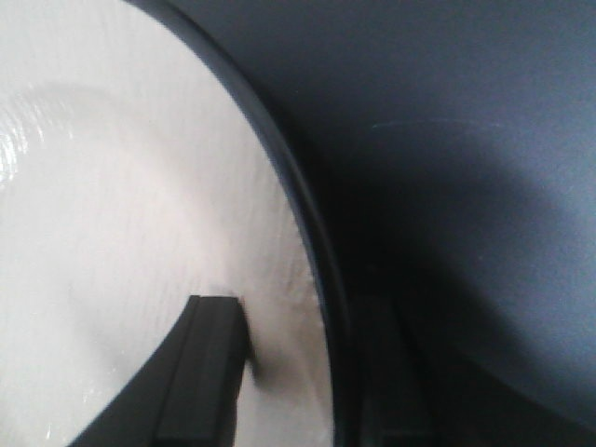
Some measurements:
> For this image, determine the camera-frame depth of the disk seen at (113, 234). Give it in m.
0.139 metres
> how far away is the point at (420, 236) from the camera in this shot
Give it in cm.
12.1 centimetres
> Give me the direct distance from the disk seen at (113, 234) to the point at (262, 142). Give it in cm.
6.5 centimetres
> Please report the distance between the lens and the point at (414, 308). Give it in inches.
5.1 inches
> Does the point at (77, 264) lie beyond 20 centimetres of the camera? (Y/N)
N
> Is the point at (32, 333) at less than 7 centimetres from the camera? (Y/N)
N
